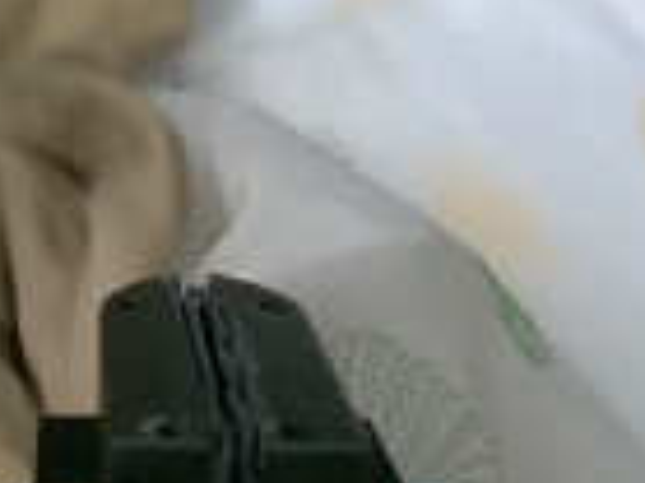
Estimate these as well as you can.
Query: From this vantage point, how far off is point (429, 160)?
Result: around 0.295 meters
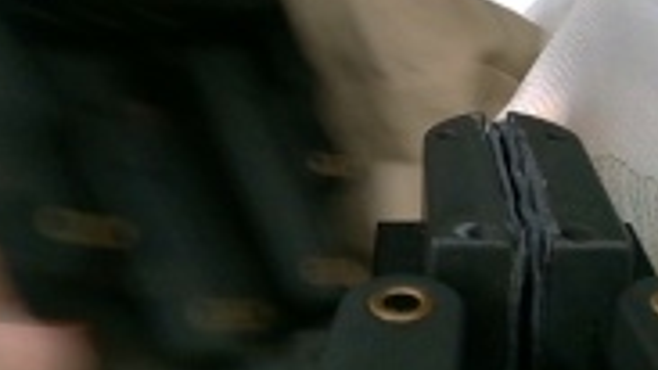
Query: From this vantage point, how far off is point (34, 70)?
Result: around 0.128 meters
